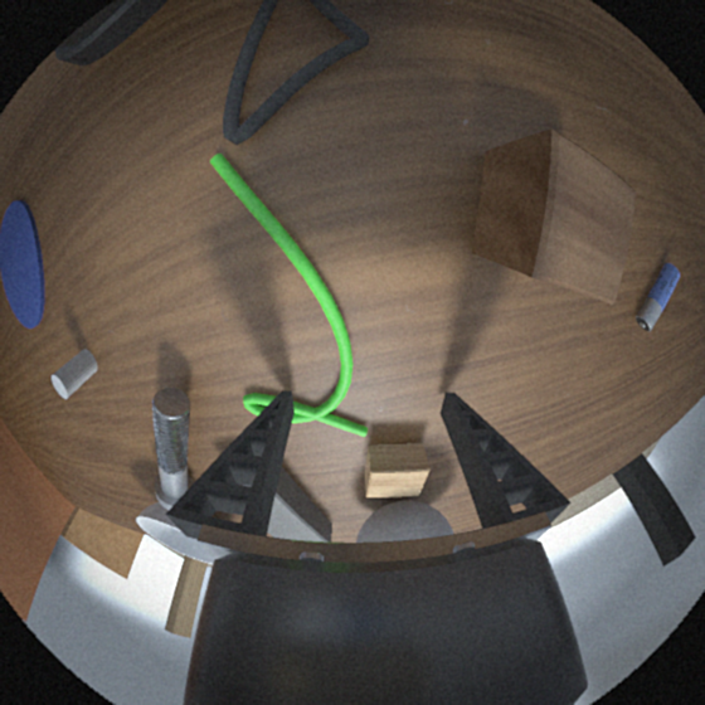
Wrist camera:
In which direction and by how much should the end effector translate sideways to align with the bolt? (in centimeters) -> Left 9.7 centimeters
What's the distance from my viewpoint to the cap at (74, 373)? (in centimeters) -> Around 9.0 centimeters
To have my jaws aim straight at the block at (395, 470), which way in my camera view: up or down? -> Down
